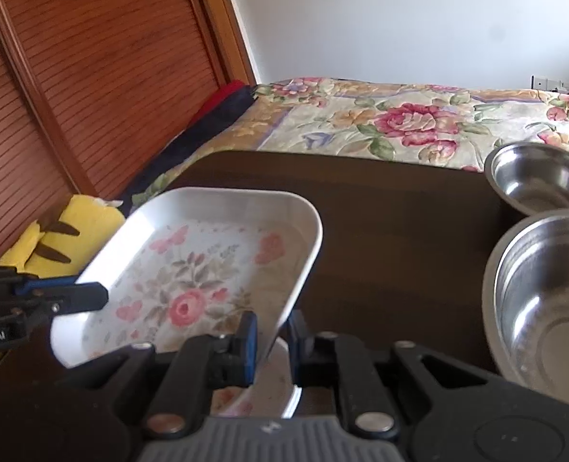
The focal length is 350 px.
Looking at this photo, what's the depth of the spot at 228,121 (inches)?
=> 44.3 inches
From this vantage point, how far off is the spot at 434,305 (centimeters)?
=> 24.3 centimeters
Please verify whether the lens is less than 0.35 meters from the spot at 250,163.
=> no
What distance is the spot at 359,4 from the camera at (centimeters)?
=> 164.9 centimeters
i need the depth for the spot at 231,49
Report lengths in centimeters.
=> 201.9 centimeters
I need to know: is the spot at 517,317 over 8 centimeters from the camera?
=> yes
